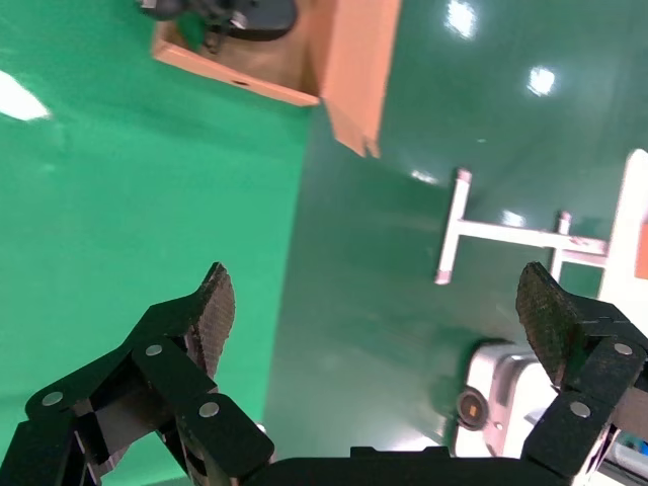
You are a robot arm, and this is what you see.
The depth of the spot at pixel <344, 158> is 73.0 cm.
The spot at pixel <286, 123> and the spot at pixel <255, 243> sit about 15.9 cm from each other.
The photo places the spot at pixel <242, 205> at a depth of 55.1 cm.
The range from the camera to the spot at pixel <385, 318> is 83.4 cm.
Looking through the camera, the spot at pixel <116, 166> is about 45.8 cm away.
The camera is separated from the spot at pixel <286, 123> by 56.9 cm.
